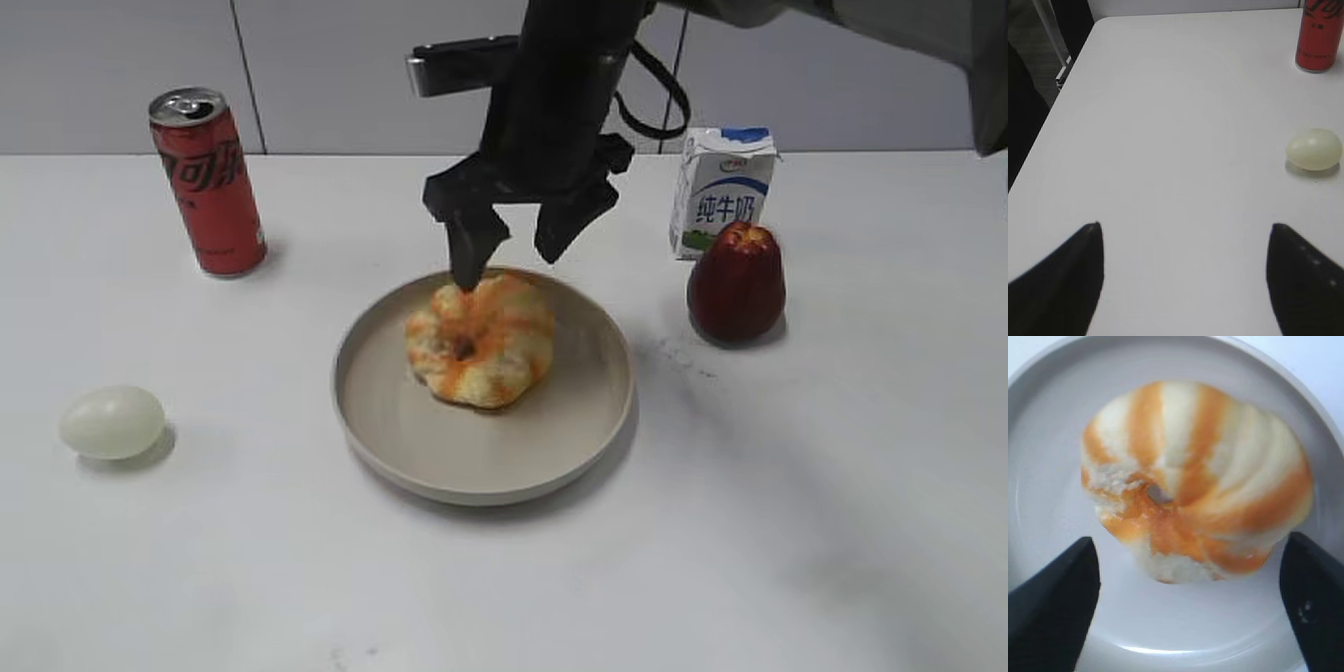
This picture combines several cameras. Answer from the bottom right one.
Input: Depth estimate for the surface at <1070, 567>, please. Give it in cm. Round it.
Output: 10 cm.
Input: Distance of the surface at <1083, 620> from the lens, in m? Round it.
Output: 0.11 m.
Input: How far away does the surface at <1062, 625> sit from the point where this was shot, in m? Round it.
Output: 0.09 m.
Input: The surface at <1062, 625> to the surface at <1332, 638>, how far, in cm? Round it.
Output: 7 cm.
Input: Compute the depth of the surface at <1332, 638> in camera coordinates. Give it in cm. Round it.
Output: 8 cm.
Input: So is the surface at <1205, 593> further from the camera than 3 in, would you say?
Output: Yes.
